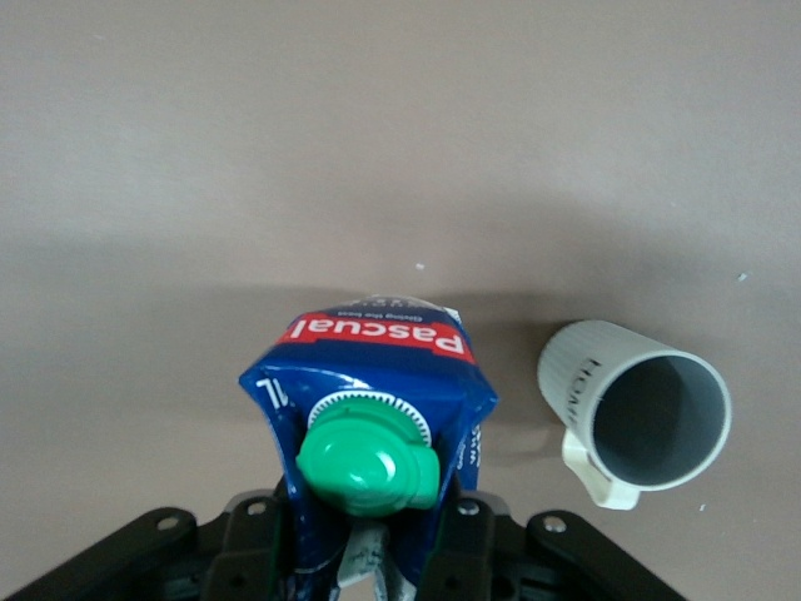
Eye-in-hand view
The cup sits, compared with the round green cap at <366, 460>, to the right in the photo.
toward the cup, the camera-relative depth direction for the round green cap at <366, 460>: farther
